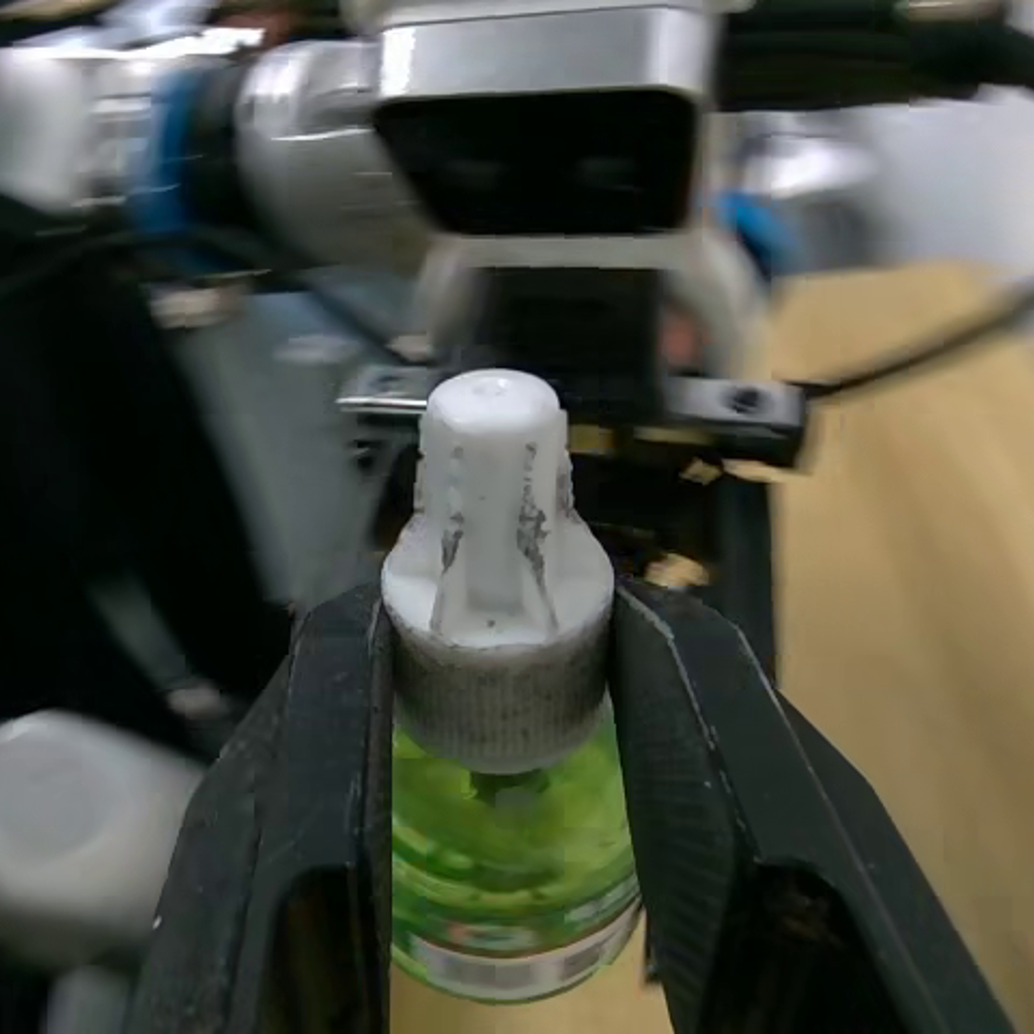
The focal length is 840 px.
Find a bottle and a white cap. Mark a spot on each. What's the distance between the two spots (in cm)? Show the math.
Bottle: pixel (515, 882), depth ≈ 10.2 cm
White cap: pixel (496, 576), depth ≈ 8.4 cm
Difference across the image ≈ 3.8 cm
Depth difference = 10.2 − 8.4 = 1.8 cm
Distance = √(difference across the image² + depth difference²) = √(3.8² + 1.8²) = 4.2 cm
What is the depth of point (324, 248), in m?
0.243
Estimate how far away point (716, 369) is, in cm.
14.5
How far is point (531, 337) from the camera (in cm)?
13.9
